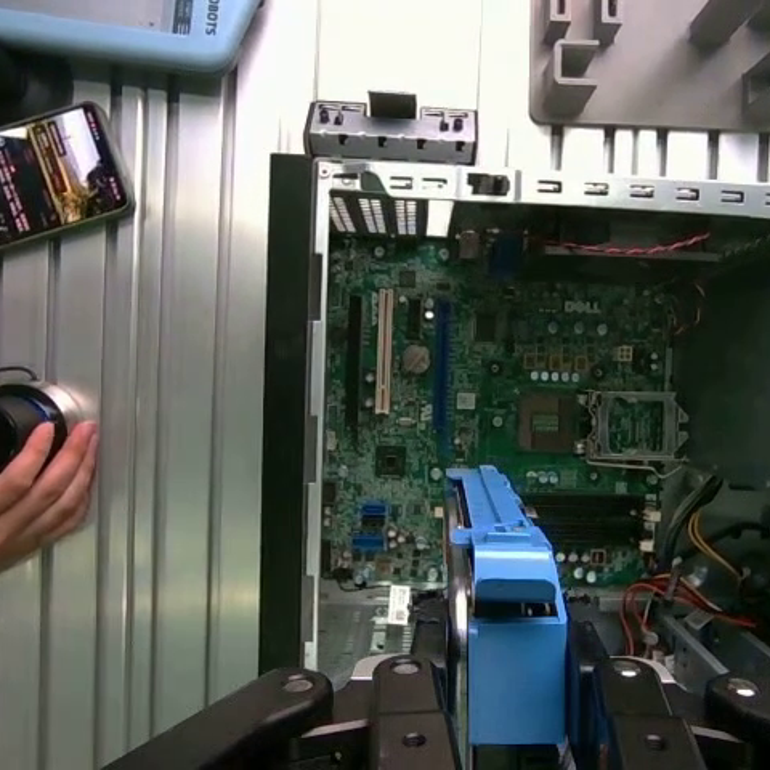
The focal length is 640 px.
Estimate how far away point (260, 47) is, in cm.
45.5
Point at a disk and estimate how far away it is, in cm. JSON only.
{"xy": [507, 640], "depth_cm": 13.4}
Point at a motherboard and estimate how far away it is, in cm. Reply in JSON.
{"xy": [488, 403], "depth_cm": 45.3}
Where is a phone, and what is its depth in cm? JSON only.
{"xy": [31, 177], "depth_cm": 43.8}
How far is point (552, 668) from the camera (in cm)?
13.3
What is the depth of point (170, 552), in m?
0.463
